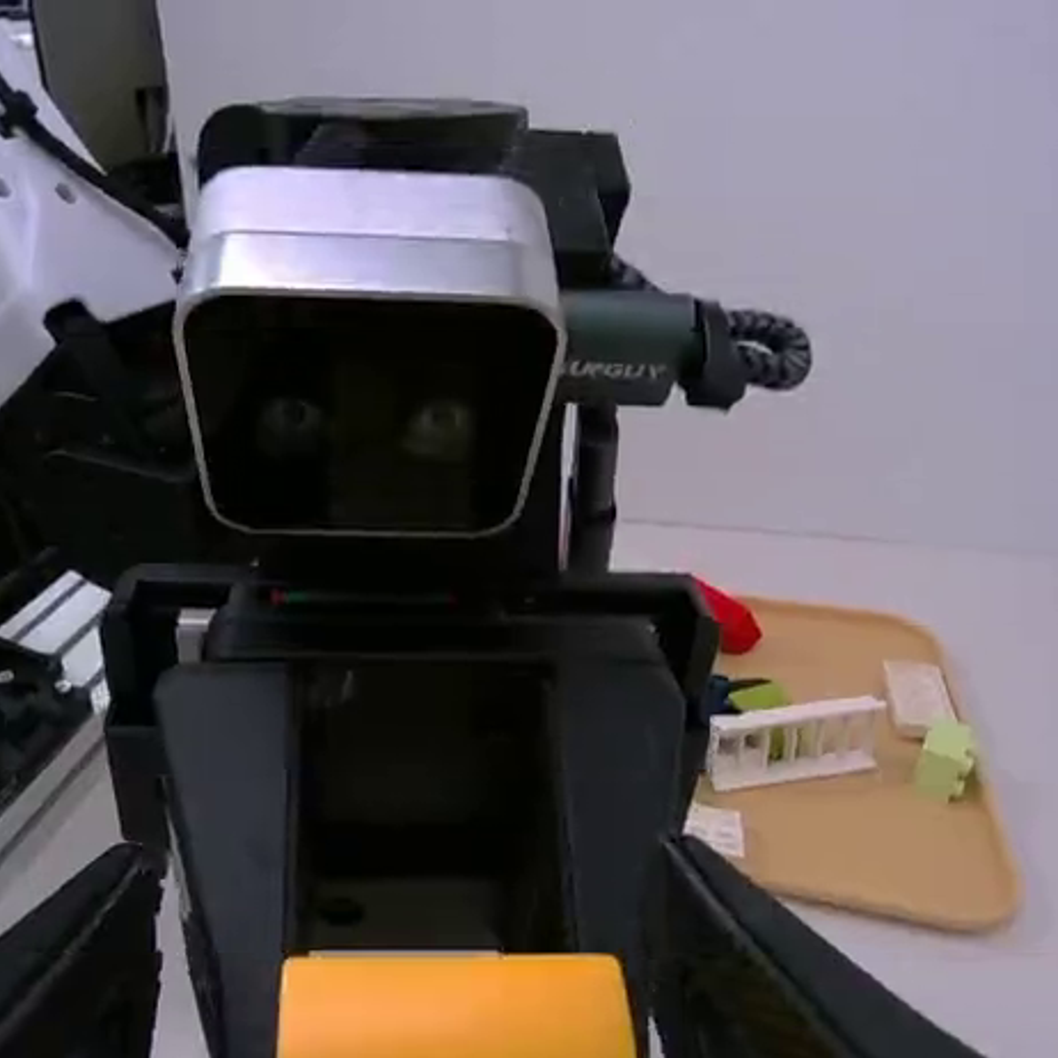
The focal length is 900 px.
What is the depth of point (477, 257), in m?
0.097
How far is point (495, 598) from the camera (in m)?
0.149
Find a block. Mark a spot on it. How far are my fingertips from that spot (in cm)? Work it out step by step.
Where the fingertips would meet: at (407, 889), depth ≈ 9.5 cm
Block: at (461, 1033), depth ≈ 7.8 cm
Forward = object depth - fingertip depth = 7.8 - 9.5 = -1.7 cm
Right of the fingertips ≈ 0.5 cm
Down from the fingertips ≈ 0.7 cm
Straight-line distance = sqrt(forward^2 + right^2 + down^2) = sqrt((-1.7)^2 + 0.5^2 + 0.7^2) = 1.9 cm
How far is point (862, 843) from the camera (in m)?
0.457
